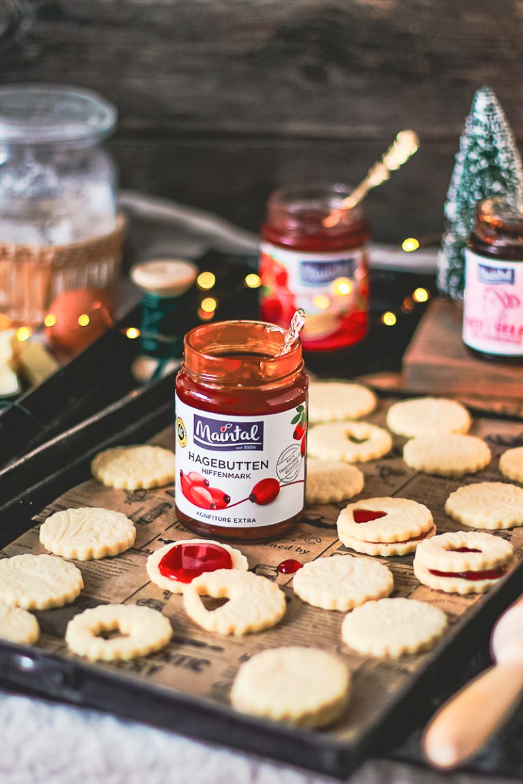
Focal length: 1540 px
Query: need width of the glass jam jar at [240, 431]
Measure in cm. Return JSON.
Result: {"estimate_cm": 6.7}
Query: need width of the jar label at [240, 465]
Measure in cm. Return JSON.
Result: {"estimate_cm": 6.6}
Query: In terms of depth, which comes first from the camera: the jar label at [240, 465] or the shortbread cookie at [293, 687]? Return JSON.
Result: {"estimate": "shortbread cookie"}
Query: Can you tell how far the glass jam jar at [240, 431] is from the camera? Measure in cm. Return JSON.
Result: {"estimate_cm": 79.3}
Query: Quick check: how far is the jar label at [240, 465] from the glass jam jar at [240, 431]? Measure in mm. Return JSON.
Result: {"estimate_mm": 18}
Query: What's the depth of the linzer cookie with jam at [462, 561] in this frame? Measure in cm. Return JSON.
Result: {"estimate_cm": 78.1}
